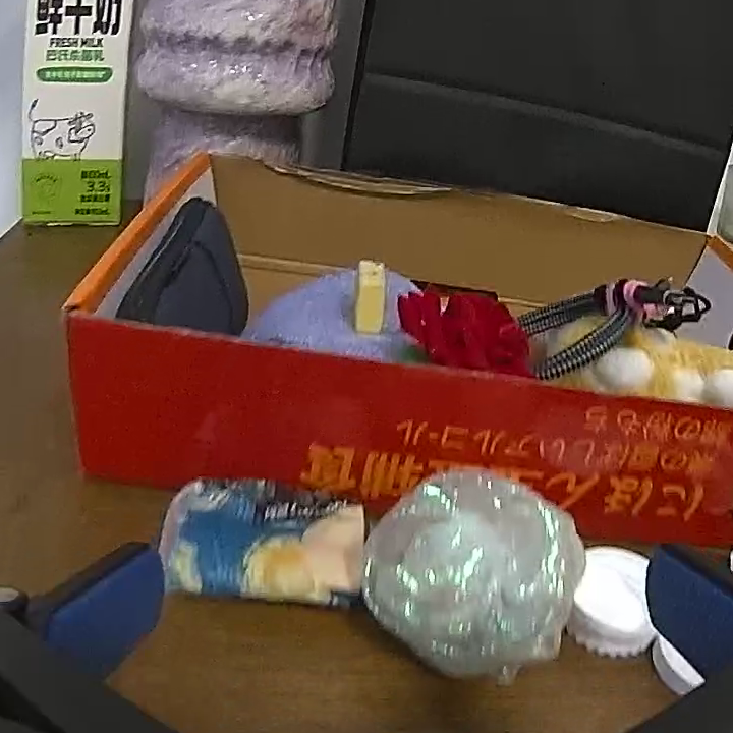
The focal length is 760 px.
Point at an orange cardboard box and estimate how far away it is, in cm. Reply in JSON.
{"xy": [172, 407], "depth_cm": 25.3}
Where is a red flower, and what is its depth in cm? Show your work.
Location: (472, 329)
Edge pixels: (399, 322), (526, 338)
Apparent size = sqrt((526 - 399)^2 + (338 - 322)^2) = 128 px
Physical size ≈ 4.7 cm
Depth = focal length * physical size / apparent size = 760 * 4.7 / 128 = 27.9 cm
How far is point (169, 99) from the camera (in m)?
0.435
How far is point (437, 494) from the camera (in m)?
0.218
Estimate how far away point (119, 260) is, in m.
0.283
